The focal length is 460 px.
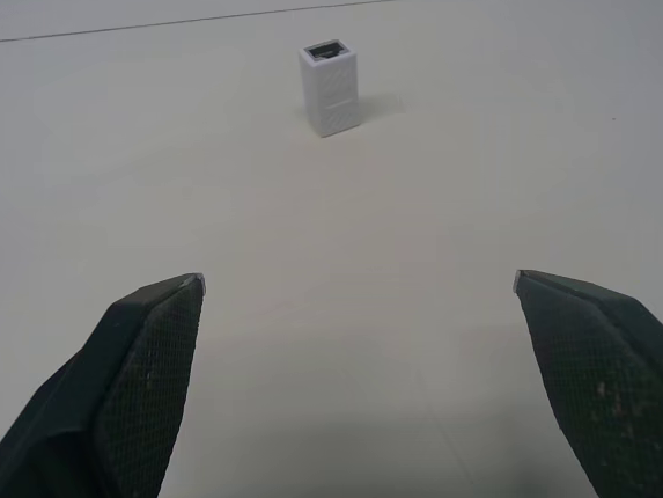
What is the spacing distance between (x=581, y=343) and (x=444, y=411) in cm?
4.9

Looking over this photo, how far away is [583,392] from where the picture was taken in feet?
0.250

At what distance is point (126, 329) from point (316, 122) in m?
0.155

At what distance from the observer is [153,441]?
7.1cm

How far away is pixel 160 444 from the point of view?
74mm

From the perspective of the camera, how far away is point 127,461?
0.063 meters

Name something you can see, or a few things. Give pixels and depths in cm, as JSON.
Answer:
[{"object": "tiny white rectangular coupler", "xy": [329, 86], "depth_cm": 19.3}]

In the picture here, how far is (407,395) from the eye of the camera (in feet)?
0.394

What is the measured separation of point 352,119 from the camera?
20.8 cm

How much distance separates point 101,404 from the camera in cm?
5.8

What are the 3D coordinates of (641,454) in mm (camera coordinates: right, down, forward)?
(43, 29, 64)

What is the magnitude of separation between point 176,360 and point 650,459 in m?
0.075

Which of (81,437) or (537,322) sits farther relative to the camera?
(537,322)

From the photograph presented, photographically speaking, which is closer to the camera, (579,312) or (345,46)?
(579,312)

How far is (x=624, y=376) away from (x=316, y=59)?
0.551 ft

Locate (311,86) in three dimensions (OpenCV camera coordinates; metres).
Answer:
(-0.008, -0.070, 0.194)

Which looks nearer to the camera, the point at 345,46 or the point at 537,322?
the point at 537,322

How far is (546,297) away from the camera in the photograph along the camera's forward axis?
0.089 meters
